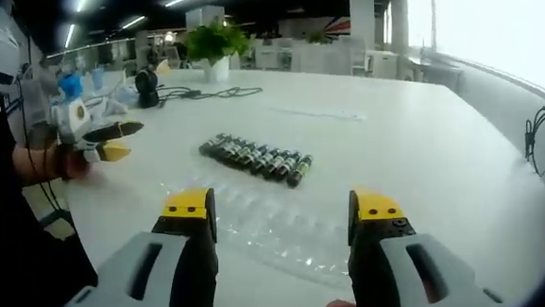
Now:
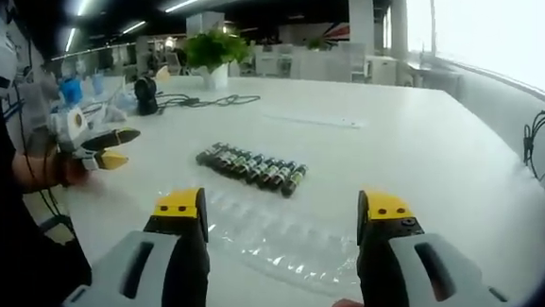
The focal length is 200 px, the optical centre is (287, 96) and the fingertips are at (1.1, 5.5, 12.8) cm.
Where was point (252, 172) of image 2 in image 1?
[257, 163]
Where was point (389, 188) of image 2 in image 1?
[384, 186]
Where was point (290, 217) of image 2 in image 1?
[296, 208]
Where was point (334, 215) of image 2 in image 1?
[340, 206]
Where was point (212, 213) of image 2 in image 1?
[218, 209]
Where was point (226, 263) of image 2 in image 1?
[231, 255]
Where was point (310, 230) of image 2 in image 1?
[316, 221]
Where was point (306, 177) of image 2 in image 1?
[311, 168]
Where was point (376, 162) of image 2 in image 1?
[379, 155]
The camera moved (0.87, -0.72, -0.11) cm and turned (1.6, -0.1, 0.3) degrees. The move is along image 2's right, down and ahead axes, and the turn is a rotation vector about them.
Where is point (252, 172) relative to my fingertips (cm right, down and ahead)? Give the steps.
Same point in image 1: (257, 163)
Lens distortion: small
Without the rotation = (257, 163) rotated by (-1.6, 0.1, -0.3) degrees = (257, 169)
Parallax in x = 257 - 252 = 5 px, too small to triangulate
Depth ≈ 30.6 cm
Right of the camera ≈ -5.7 cm
Down from the camera ≈ 12.4 cm
From the fingertips = (right, down, depth) - fingertips = (-5.7, 12.4, 30.6) - (1.1, 5.5, 12.8) = (-6.8, 6.9, 17.8) cm
Between the fingers? no
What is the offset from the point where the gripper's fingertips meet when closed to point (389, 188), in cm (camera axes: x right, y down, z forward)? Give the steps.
Same point in image 1: (384, 186)
Lens distortion: too large to triangulate
Depth ≈ 26.2 cm
Right of the camera ≈ 16.1 cm
Down from the camera ≈ 14.6 cm
From the fingertips = (right, down, depth) - fingertips = (16.1, 14.6, 26.2) - (1.1, 5.5, 12.8) = (15.0, 9.1, 13.4) cm
Between the fingers? no
